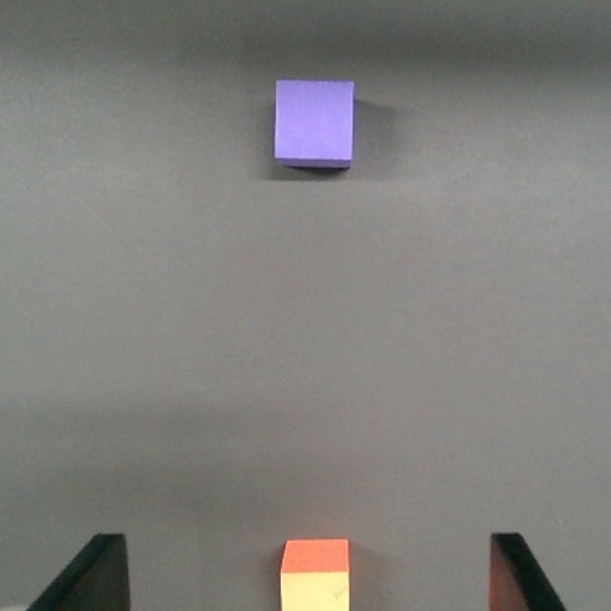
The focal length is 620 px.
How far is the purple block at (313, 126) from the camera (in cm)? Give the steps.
Actual span ≈ 6.4 cm
Edges: (312, 167), (315, 82)
Apparent span = √((315 - 312)² + (167 - 82)²) = 85 px
Depth = focal length · actual span / apparent span = 620 · 6.4 / 85 = 46.7 cm
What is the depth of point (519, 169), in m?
0.542
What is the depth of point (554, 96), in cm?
53.2
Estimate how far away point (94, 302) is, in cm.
56.6
